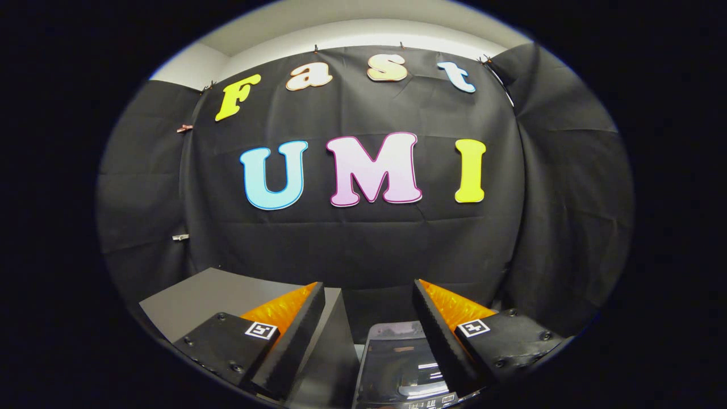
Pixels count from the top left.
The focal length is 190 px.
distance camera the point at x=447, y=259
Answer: 73.0 centimetres
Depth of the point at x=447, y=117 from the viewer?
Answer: 65.1 centimetres
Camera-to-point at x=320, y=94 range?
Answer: 65.2 centimetres
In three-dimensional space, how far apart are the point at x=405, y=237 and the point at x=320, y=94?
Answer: 81.0 centimetres
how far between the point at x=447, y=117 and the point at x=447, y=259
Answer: 70.9 centimetres
